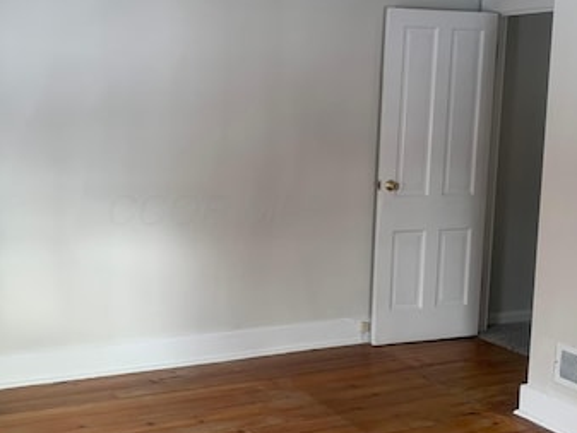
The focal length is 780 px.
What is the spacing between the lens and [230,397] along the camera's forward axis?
4.00 m

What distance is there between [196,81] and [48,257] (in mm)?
1239

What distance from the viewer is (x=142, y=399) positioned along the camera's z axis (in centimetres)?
391

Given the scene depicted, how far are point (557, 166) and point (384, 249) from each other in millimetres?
1359

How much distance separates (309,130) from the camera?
4658 mm

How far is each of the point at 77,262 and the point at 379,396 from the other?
172cm

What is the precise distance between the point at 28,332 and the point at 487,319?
3106 mm

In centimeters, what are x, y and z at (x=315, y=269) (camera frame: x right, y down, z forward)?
(16, 32, 480)

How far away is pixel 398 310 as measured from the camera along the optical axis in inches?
196

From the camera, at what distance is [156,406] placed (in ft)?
12.6

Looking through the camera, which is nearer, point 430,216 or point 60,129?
point 60,129

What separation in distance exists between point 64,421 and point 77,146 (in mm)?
1378

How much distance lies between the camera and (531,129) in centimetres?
561

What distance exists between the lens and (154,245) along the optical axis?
4273 mm

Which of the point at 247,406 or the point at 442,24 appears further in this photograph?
the point at 442,24

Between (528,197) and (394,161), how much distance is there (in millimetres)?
1335

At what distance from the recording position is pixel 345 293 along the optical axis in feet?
16.1

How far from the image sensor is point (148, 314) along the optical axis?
14.1 feet

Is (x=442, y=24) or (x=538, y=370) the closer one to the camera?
(x=538, y=370)

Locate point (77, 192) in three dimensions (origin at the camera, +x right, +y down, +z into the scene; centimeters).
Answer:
(-110, -12, 401)

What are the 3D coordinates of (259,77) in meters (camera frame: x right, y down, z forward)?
(-0.17, -0.79, 4.45)
